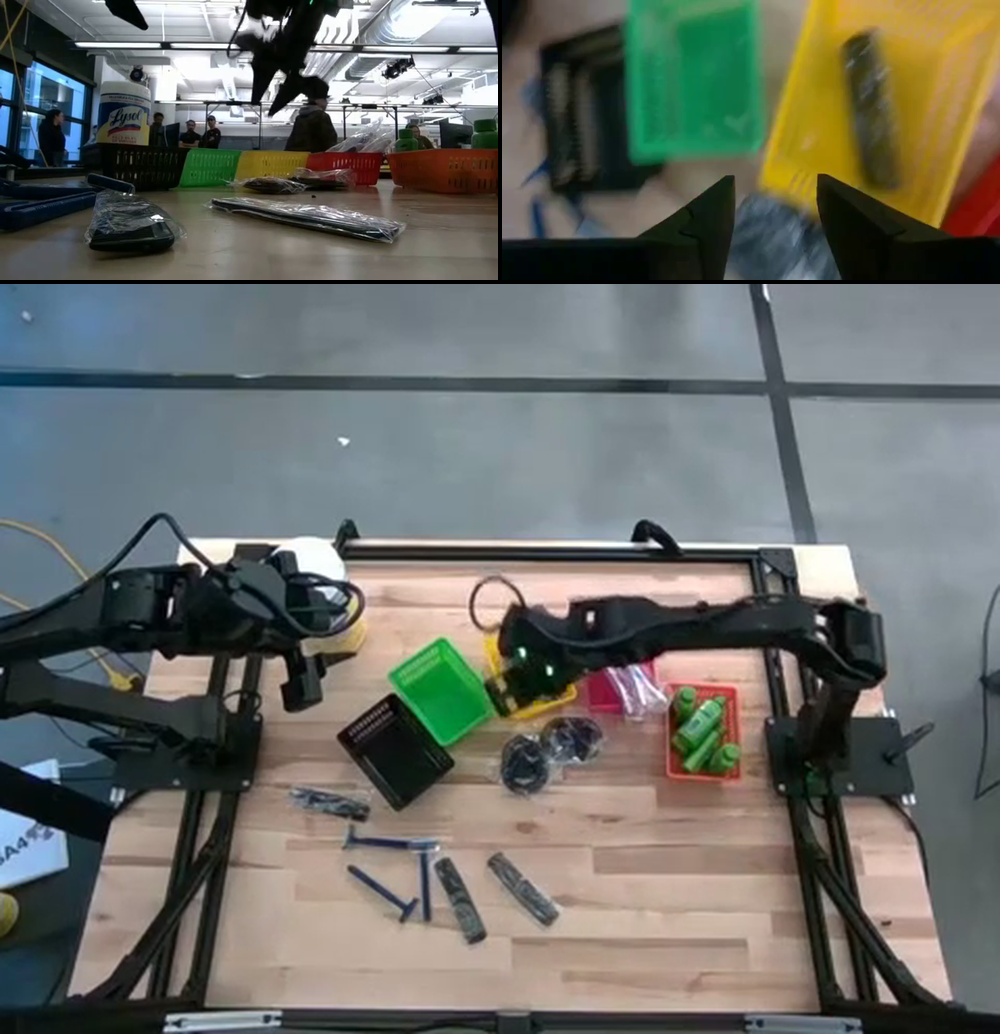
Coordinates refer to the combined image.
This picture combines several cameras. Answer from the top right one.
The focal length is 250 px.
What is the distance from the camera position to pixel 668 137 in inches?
9.26

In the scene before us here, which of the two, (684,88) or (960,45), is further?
(684,88)

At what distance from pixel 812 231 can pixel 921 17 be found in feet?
0.587

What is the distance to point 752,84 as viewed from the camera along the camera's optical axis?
23.7cm

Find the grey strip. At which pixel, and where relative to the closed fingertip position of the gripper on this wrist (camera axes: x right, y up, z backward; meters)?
(874, 109), offset (0.080, 0.043, -0.084)

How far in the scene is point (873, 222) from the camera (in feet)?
0.212

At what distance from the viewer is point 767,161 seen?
17.6 cm

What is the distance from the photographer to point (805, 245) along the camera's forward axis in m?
0.210

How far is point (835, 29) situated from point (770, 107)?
0.082 m

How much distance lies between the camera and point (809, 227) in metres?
0.218

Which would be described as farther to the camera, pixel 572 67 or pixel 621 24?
pixel 572 67

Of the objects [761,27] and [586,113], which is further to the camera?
[586,113]

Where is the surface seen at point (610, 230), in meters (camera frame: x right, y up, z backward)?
(-0.166, -0.102, -0.286)

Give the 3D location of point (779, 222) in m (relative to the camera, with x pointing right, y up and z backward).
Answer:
(0.021, -0.071, -0.219)

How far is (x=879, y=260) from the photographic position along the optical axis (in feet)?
0.204

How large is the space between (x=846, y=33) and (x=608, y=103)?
0.852 feet

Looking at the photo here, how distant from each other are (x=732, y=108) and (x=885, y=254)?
0.654 ft

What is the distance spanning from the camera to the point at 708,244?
0.209 ft
